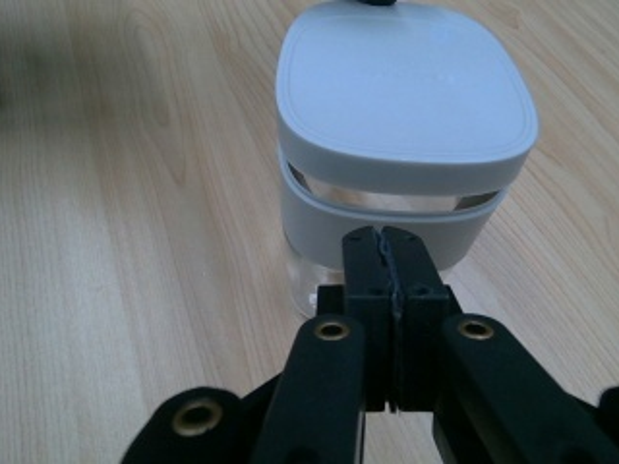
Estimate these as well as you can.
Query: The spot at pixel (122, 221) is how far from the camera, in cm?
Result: The spot at pixel (122, 221) is at a depth of 23.5 cm.
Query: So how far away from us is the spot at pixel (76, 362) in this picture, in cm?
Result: Along the camera's viewing axis, the spot at pixel (76, 362) is 19.8 cm out.
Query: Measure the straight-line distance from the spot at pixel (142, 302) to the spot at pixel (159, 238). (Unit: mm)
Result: In the real scene, the spot at pixel (142, 302) and the spot at pixel (159, 238) are separated by 36 mm, point to point.
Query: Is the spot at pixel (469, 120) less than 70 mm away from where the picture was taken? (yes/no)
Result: no
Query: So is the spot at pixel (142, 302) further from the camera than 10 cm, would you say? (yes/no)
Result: yes
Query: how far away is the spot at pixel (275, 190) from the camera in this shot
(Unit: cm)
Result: In this image, the depth of the spot at pixel (275, 190) is roughly 24.7 cm.
